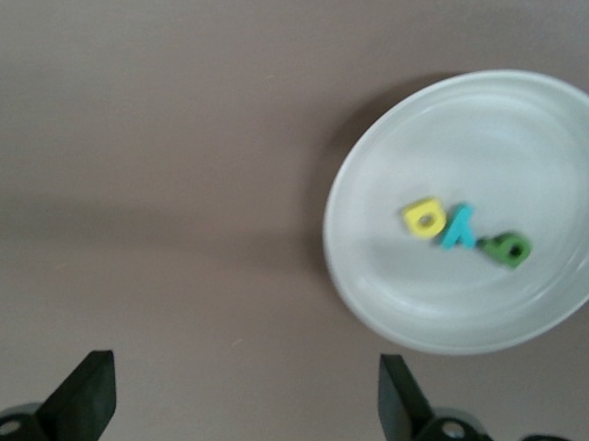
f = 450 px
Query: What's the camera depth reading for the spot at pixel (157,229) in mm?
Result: 324
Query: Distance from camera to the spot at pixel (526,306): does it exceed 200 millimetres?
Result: yes
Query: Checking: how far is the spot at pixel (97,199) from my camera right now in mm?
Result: 315
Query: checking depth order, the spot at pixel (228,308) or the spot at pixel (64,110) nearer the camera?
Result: spot at pixel (64,110)
